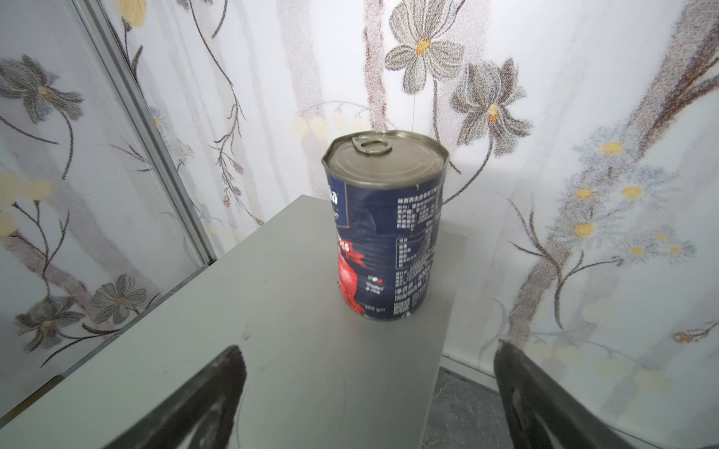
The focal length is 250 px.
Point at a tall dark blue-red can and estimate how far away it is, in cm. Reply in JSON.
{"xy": [385, 225], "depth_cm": 13.8}
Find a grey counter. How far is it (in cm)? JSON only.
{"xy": [233, 330], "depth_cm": 18.1}
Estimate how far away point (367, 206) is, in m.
0.133
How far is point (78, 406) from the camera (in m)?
0.146
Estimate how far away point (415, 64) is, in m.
0.311
